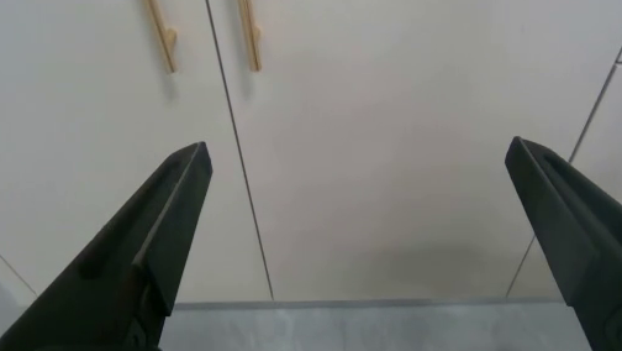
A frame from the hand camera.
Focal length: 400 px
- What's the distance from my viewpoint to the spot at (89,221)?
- roughly 58.2 centimeters
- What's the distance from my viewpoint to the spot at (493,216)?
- roughly 54.4 centimeters
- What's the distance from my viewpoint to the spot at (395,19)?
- roughly 36.1 centimeters
